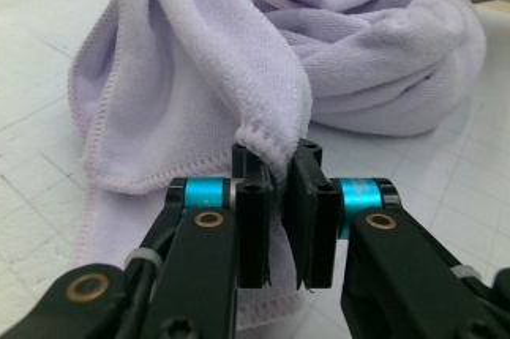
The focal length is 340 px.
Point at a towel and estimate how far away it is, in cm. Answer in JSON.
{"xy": [218, 59], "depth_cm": 10.4}
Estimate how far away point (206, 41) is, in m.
0.108
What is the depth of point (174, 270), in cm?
5.6
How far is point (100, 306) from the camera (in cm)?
5.1
